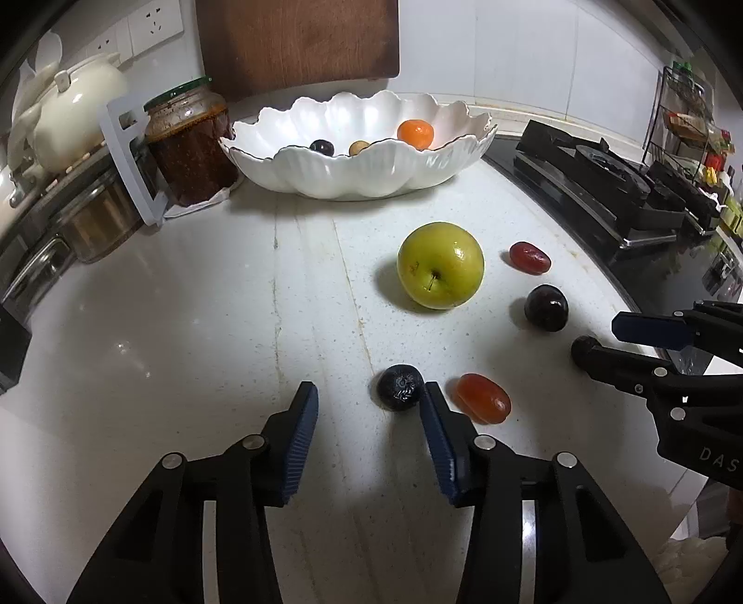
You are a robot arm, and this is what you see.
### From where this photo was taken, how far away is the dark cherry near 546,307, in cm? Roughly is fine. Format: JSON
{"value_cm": 14}

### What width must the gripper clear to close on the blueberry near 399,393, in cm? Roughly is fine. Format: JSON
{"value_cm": 2}

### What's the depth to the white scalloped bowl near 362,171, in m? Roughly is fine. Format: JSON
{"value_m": 0.18}

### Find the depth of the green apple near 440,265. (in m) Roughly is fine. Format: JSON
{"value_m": 0.14}

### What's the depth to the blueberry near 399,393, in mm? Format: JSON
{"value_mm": 124}

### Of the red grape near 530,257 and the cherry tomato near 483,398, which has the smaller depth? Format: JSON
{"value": "cherry tomato"}

